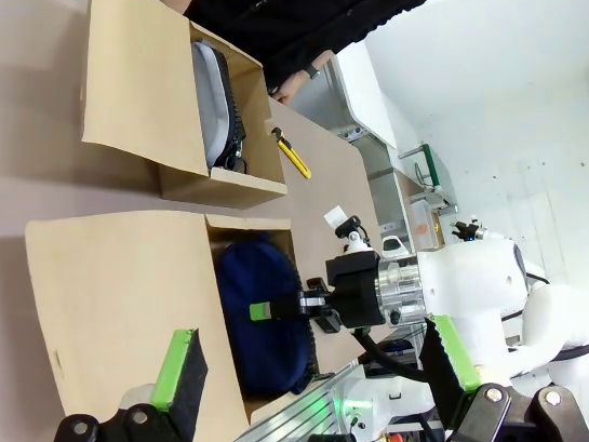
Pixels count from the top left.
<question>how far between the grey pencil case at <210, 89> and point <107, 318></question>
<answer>0.333 metres</answer>
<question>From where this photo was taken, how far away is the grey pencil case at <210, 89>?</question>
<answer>0.498 metres</answer>
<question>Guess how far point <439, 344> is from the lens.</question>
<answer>0.122 metres</answer>
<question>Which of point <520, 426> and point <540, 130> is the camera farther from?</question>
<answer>Point <540, 130></answer>
